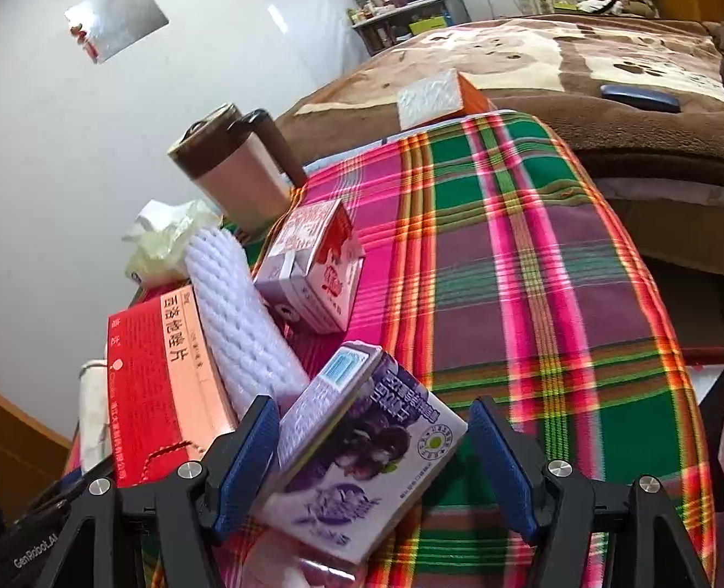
**At which pixel can you see a purple carton, and how far away, in centimeters?**
(362, 448), 9.9cm

**How far away does the surface at (240, 61) sit from the point where this was shot? [centimeters]**
127.8

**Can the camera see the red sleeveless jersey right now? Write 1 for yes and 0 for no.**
0

**The surface at (452, 574) vs the surface at (533, 345), which is nearer the lens?**
surface at (452, 574)

